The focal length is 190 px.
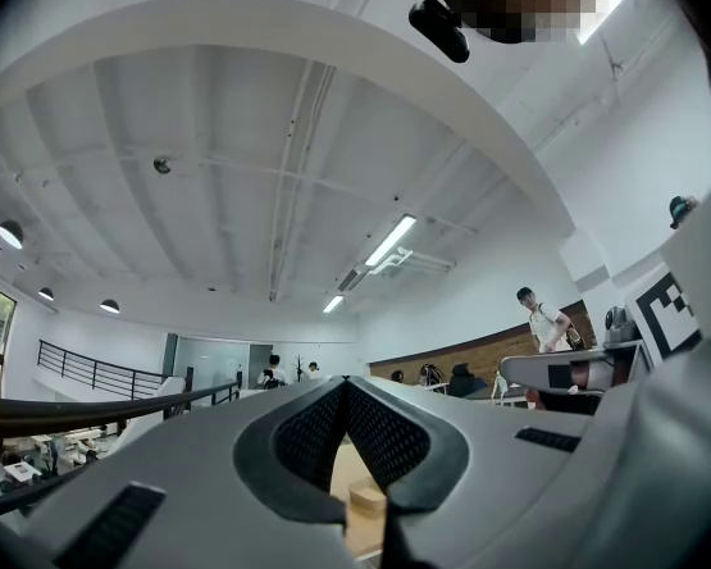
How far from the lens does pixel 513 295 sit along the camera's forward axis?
7.418ft

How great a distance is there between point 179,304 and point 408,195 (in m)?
6.121

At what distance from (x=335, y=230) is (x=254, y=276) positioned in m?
2.611

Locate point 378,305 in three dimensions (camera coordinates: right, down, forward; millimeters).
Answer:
(642, 591, 5328)

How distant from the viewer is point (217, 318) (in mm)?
4588

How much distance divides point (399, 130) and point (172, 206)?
138.20 inches

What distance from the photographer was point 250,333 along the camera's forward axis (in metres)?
4.854

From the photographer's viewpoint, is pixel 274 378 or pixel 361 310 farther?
pixel 361 310

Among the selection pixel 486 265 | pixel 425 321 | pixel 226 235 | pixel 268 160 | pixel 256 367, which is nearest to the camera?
pixel 268 160

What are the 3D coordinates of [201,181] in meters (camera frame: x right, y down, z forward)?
(-1.984, -1.348, 1.887)

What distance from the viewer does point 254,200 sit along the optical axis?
97.37 inches

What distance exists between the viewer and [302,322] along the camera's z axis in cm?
559.3

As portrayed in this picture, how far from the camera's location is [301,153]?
69.17 inches

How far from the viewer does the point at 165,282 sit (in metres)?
4.089

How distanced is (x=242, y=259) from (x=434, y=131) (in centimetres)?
407.5

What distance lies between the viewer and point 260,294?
534.0 cm

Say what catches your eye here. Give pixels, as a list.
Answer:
- tan plate (364, 504)

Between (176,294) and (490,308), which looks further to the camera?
(176,294)
